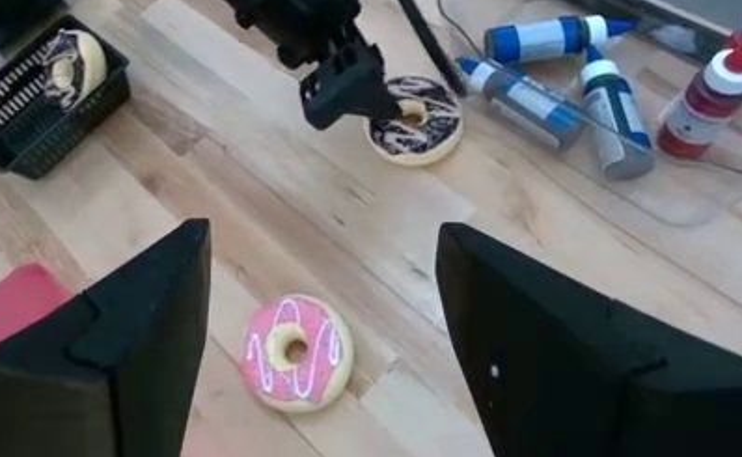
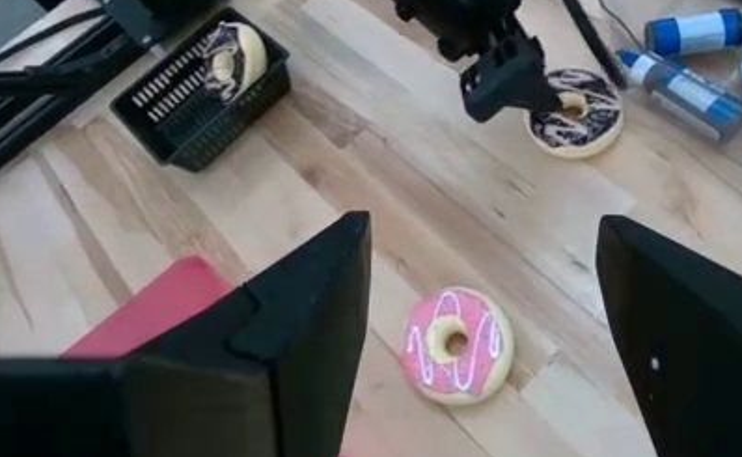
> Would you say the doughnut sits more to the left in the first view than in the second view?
Yes.
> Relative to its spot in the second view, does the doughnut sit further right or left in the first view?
Left.
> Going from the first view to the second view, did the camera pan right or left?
Left.
